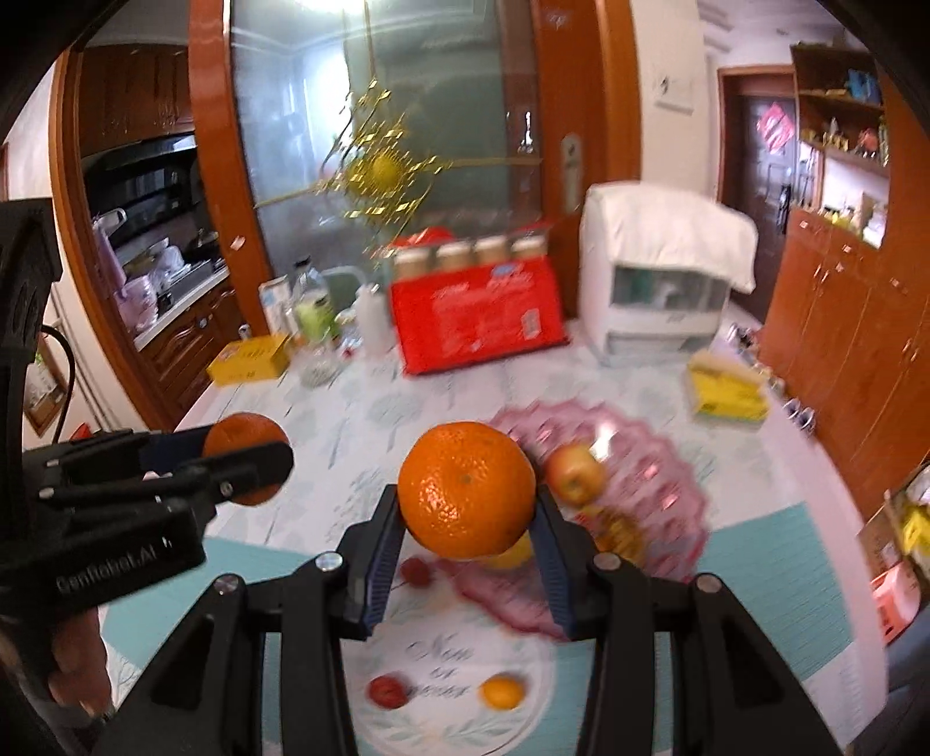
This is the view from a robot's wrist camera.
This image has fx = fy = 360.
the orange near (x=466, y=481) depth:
10 cm
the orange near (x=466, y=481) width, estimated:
4 cm
